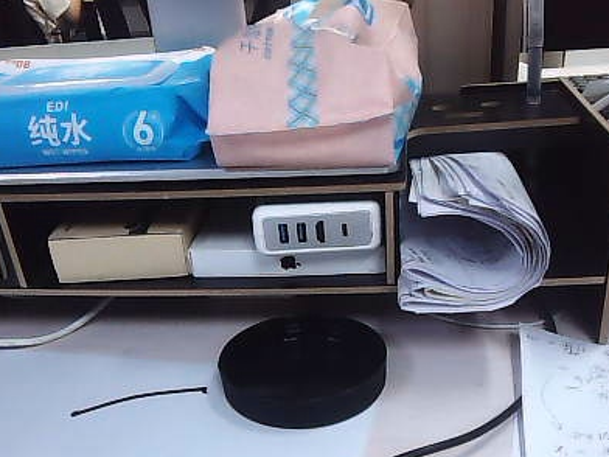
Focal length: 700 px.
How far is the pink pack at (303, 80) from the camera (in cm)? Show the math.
Actual span ~ 12.8 cm
Endpoints: (210, 80), (420, 80)
Span in pixels = 420 - 210 = 210 px
Depth = focal length * actual span / span in pixels = 700 * 12.8 / 210 = 42.7 cm
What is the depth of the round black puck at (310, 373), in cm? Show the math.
Actual span ~ 9.6 cm
Endpoints: (219, 373), (384, 373)
Span in pixels = 384 - 219 = 165 px
Depth = focal length * actual span / span in pixels = 700 * 9.6 / 165 = 40.7 cm
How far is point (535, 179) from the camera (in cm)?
52.1
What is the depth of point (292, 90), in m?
0.399
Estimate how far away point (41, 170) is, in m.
0.441
